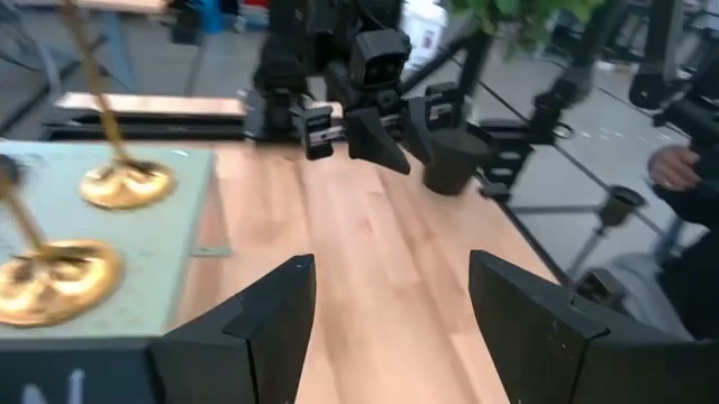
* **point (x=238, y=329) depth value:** 6.1 cm
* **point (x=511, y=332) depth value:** 8.2 cm
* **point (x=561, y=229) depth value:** 201.1 cm
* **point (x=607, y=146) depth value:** 295.1 cm
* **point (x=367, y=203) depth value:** 58.2 cm
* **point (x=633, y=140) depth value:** 313.8 cm
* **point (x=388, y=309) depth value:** 42.9 cm
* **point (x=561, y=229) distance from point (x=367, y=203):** 180.6 cm
